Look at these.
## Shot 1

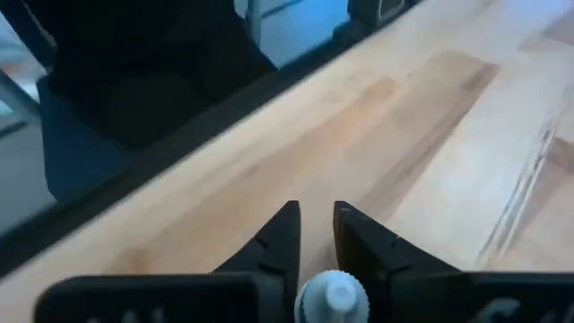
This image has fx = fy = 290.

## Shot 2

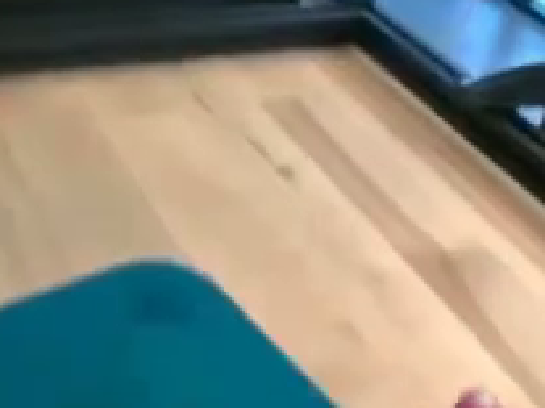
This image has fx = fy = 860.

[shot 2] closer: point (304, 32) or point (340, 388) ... point (340, 388)
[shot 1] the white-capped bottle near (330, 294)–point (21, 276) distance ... 12.5 cm
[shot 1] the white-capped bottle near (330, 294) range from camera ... 6.6 cm
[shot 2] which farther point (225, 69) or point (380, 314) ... point (225, 69)
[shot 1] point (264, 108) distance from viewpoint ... 18.1 cm
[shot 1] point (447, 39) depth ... 23.7 cm
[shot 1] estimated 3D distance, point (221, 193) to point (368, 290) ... 8.8 cm
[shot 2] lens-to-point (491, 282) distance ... 35.9 cm
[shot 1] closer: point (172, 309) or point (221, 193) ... point (172, 309)
